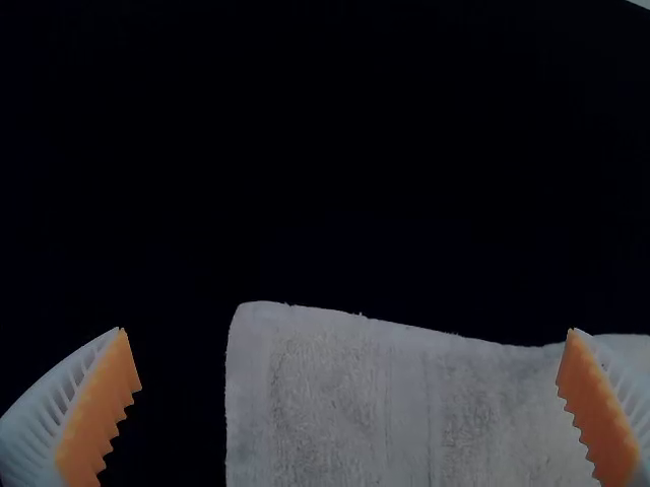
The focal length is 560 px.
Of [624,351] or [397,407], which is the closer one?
[397,407]

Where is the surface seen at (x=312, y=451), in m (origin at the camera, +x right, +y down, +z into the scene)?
(-0.015, 0.073, 0.193)

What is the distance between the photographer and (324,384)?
0.209 meters

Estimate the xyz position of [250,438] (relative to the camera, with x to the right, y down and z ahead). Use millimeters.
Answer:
(-38, 68, 191)

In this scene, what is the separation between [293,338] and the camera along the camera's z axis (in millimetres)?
216

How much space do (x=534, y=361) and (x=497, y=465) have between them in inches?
2.05

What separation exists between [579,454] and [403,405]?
0.085m

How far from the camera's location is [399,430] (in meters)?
0.204

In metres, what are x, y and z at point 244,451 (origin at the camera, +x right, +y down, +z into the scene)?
(-0.040, 0.072, 0.188)

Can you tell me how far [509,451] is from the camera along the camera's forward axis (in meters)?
0.208

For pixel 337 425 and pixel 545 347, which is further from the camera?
pixel 545 347

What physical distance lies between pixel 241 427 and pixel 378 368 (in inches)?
2.33

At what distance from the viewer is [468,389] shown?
0.220 meters

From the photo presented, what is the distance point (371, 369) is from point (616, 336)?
13.2 cm

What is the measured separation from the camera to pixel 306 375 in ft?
0.686

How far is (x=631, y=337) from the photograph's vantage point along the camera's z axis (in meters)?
0.254

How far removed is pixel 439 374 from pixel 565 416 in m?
0.063

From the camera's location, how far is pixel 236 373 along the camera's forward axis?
0.669ft

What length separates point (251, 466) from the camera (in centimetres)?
18.6

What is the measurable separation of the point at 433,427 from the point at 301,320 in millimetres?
68
